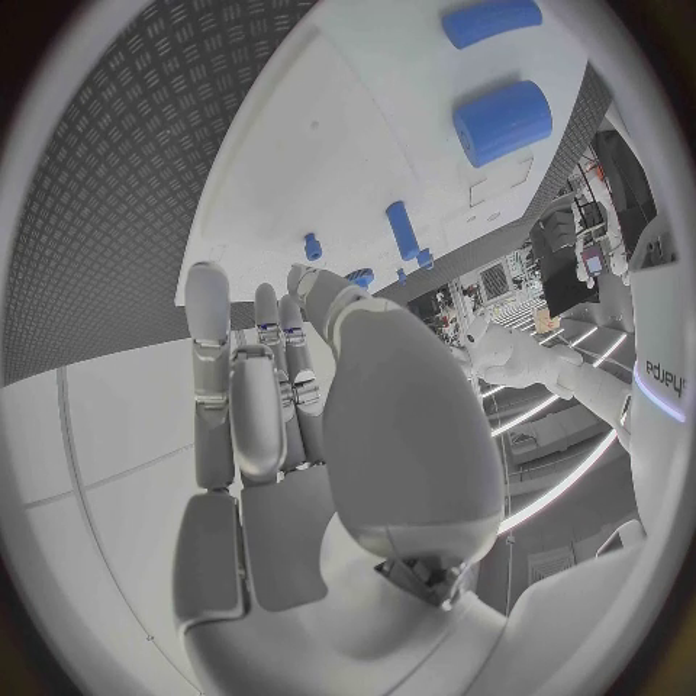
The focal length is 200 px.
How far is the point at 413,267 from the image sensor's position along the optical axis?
35.7cm

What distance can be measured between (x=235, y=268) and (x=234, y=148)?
10.9 cm

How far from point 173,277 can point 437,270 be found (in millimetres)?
520

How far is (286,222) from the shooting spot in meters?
0.125

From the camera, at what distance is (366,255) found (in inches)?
9.21

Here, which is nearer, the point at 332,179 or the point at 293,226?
the point at 332,179

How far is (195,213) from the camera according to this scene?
101mm

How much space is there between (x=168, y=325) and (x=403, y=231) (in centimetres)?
29.3

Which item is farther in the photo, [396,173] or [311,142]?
[396,173]

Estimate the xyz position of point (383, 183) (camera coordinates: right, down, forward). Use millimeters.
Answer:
(30, -94, 119)

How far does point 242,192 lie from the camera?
87 millimetres

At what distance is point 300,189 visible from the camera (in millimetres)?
103

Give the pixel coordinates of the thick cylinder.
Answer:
(505, 119)

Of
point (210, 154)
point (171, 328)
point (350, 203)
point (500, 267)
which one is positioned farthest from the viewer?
point (500, 267)

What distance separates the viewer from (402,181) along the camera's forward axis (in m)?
0.122

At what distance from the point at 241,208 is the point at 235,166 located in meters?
0.027

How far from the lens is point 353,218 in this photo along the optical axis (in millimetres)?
147

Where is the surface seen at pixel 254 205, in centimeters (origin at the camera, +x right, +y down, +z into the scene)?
(-5.3, -6.9, 10.0)
